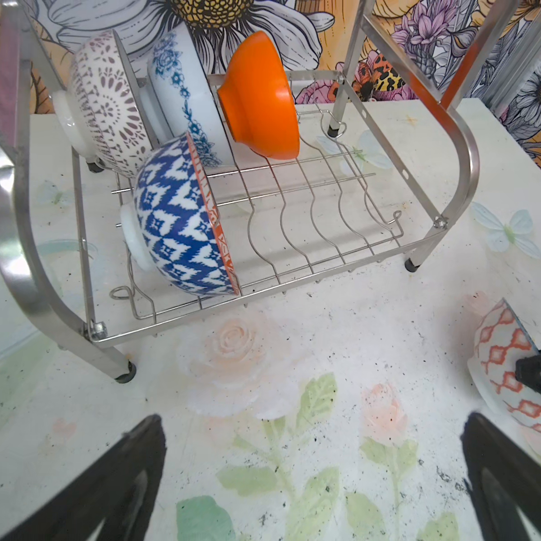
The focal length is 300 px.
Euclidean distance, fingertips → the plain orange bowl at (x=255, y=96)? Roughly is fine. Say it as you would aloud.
twenty-six centimetres
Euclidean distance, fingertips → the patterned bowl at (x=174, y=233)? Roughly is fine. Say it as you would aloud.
thirteen centimetres
